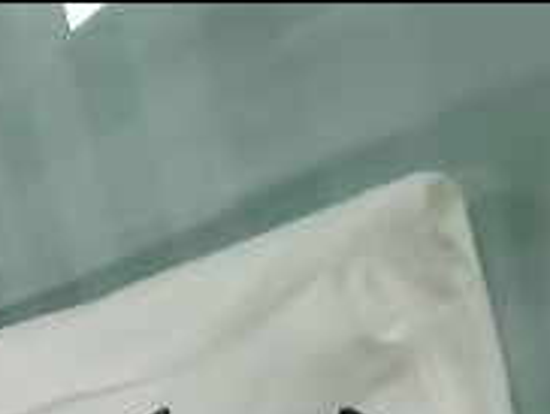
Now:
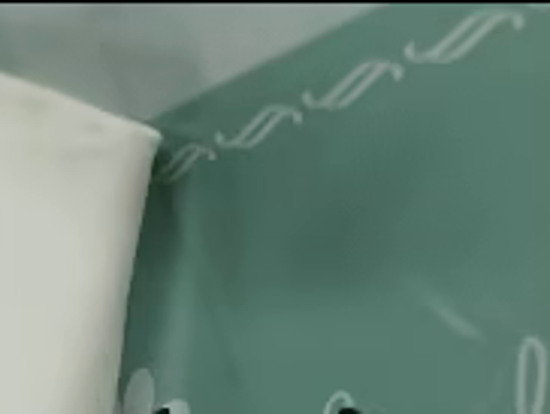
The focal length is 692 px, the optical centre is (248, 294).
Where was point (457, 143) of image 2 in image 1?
out of view
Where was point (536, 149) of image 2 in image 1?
out of view
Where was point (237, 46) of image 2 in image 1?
out of view
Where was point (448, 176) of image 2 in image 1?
out of view
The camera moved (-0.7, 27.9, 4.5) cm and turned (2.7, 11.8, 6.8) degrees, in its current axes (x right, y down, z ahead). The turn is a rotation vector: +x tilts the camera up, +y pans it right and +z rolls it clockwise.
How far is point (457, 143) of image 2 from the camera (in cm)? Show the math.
Match in image 1: out of view, so can't triangulate
Depth ≈ 20.9 cm
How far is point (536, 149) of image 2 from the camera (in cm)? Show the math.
Match in image 1: out of view, so can't triangulate
Depth ≈ 19.9 cm
